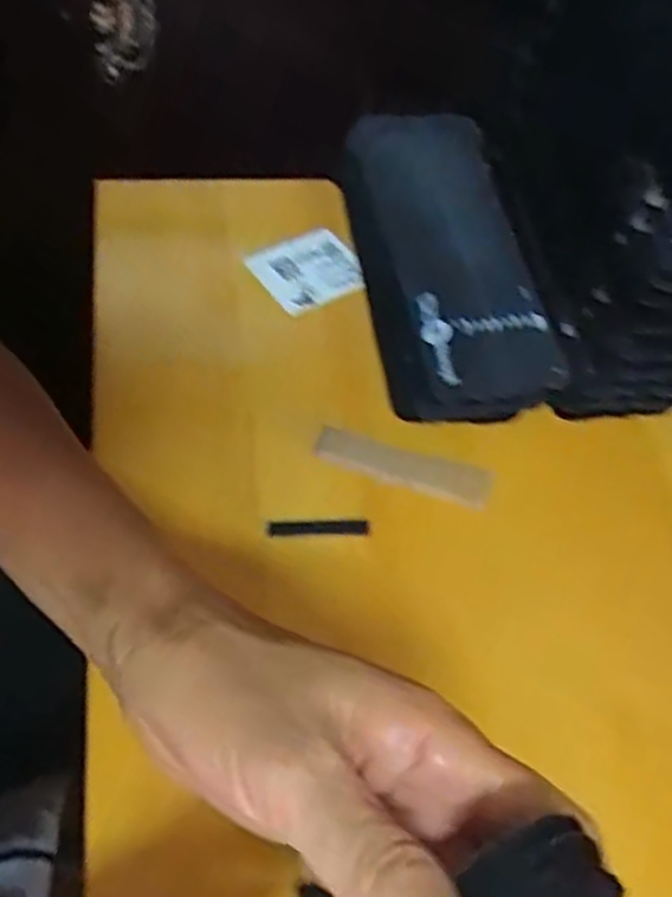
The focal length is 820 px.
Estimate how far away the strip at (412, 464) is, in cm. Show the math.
Opposite edges: (316, 442), (490, 491)
True span ≈ 8.7 cm
Apparent span = √((490 - 316)² + (491 - 442)²) = 181 px
Depth = focal length · true span / apparent span = 820 · 8.7 / 181 = 39.4 cm
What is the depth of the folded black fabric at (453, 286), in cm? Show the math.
Opposite edges: (416, 114), (488, 422)
True span ≈ 17.3 cm
Apparent span = √((488 - 416)² + (422 - 114)²) = 316 px
Depth = focal length · true span / apparent span = 820 · 17.3 / 316 = 44.9 cm
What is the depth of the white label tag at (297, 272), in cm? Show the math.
Opposite edges: (264, 289), (354, 253)
True span ≈ 5.5 cm
Apparent span = √((354 - 264)² + (289 - 253)²) = 97 px
Depth = focal length · true span / apparent span = 820 · 5.5 / 97 = 46.5 cm
